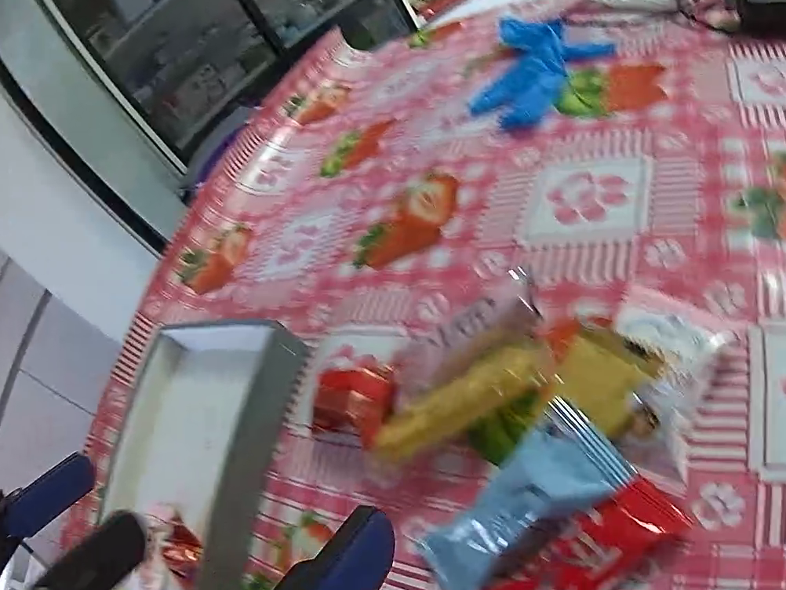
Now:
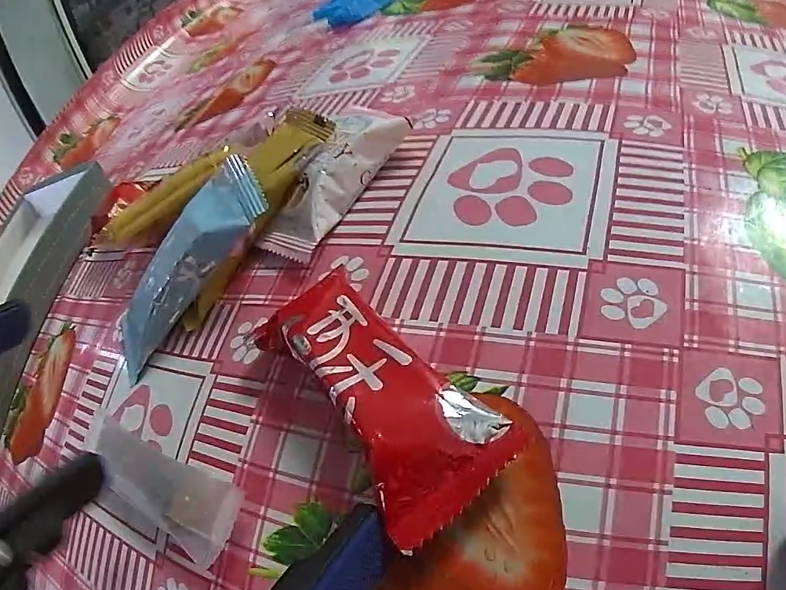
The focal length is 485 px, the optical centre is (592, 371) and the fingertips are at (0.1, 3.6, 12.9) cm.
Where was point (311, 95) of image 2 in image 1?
[544, 240]
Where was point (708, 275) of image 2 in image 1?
out of view
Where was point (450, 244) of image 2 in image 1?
out of view
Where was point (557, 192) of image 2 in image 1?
out of view
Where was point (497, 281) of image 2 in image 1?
out of view
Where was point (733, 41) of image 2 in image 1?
out of view
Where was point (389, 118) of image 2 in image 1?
[697, 313]
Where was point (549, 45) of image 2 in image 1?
out of view
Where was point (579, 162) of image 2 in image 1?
out of view
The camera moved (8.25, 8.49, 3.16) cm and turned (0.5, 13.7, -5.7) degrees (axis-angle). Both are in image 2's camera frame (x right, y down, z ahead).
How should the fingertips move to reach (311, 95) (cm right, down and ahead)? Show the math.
In image 1: (544, 240)
Lens distortion: too large to triangulate
Depth ≈ 20.8 cm
Right of the camera ≈ -15.9 cm
Down from the camera ≈ -15.7 cm
Offset = (right, down, depth) - fingertips = (-15.9, -15.7, 20.8) - (0.1, 3.6, 12.9) = (-16.0, -19.3, 7.9) cm
Would the fingertips close on that exact spot? no
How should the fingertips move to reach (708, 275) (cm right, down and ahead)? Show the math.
In image 1: out of view, so can't triangulate
Depth ≈ 14.3 cm
Right of the camera ≈ 3.6 cm
Down from the camera ≈ -2.9 cm
Offset = (right, down, depth) - fingertips = (3.6, -2.9, 14.3) - (0.1, 3.6, 12.9) = (3.5, -6.5, 1.4) cm
Would the fingertips close on that exact spot? no
